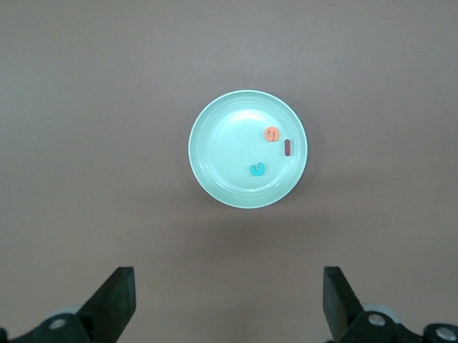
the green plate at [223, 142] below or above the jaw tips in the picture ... Above
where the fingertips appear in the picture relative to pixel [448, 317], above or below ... Above
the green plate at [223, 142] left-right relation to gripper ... Left
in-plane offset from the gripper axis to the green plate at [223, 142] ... 4 centimetres left, then 5 centimetres up
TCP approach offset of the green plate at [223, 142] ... 39 centimetres
